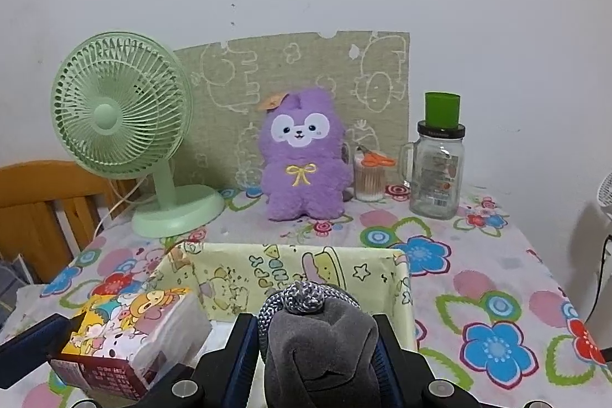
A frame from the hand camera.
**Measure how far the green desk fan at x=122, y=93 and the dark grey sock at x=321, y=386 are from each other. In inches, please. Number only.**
16.8

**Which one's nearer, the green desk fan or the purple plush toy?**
green desk fan

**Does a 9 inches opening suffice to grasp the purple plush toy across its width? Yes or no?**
yes

